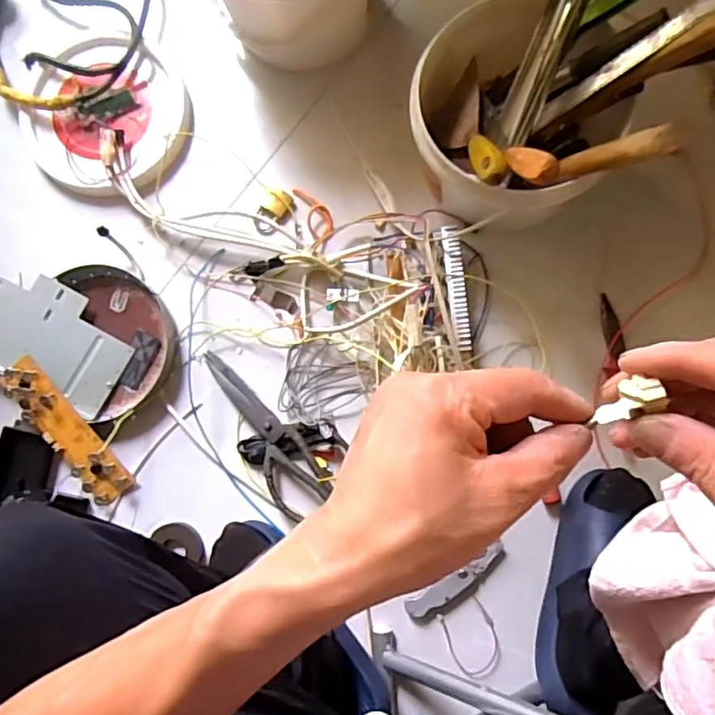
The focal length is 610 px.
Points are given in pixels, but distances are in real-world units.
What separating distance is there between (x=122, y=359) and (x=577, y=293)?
1.923ft

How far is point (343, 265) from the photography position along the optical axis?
769 mm

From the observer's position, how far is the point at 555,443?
0.852 ft

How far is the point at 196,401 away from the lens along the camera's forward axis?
2.556 feet

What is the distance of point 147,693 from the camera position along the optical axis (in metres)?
0.244

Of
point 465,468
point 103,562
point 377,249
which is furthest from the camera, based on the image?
point 377,249

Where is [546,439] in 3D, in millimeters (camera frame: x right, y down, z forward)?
(80, 35, 260)

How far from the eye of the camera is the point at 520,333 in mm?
766

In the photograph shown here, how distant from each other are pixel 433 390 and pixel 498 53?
623 millimetres

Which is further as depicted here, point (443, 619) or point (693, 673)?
point (443, 619)

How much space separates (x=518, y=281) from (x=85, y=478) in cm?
59.8

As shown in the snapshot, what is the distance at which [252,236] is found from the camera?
0.804m

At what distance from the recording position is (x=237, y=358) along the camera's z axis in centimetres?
78.7

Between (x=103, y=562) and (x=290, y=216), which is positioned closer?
(x=103, y=562)

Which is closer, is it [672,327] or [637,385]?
[637,385]

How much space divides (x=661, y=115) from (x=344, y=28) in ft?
1.362

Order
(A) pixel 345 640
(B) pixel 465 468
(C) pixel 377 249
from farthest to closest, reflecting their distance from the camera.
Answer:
(C) pixel 377 249 → (A) pixel 345 640 → (B) pixel 465 468

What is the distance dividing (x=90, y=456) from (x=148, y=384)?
113 millimetres

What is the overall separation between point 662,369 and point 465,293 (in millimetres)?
486

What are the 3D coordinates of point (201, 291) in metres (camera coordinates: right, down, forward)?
(-0.204, -0.086, 0.802)

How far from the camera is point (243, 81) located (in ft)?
2.807

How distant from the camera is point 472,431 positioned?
0.802 feet

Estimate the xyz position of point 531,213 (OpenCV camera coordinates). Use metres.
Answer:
(0.219, -0.181, 0.773)
